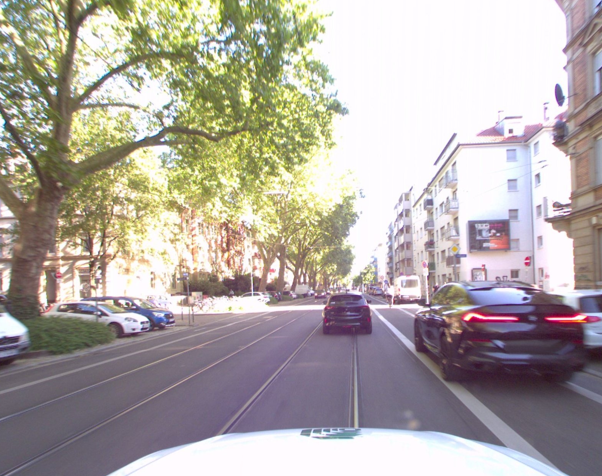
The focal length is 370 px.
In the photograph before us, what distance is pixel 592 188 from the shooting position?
15518 millimetres

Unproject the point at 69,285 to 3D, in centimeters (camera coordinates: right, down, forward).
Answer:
(-2076, 439, 3468)

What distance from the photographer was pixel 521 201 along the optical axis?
33.1 metres

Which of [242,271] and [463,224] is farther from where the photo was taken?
[242,271]

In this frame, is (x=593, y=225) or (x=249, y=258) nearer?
(x=593, y=225)

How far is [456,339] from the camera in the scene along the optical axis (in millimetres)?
5164

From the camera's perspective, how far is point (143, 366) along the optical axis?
8056 mm

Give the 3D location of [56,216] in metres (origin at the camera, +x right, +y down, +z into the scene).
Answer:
(-8.19, -0.63, 13.34)

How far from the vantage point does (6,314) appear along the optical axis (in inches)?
384

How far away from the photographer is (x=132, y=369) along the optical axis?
7.70 metres

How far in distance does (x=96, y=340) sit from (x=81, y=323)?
3.19 ft

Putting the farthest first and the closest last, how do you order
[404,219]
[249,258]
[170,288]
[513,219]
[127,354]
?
[249,258] > [404,219] > [170,288] > [513,219] > [127,354]

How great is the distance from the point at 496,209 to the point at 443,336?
104ft

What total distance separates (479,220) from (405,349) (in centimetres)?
2769

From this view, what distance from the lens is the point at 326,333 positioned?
1218 centimetres

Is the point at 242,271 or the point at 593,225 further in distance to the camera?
the point at 242,271

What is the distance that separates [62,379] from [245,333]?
6.87m

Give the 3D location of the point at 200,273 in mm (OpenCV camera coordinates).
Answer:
(-13763, 5082, 52405)

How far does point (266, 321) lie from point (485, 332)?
14.6 metres

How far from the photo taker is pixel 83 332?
12.8m

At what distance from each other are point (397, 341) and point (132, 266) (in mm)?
33381

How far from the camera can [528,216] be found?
32.8 meters

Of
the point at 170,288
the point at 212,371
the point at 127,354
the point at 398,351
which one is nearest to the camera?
the point at 212,371
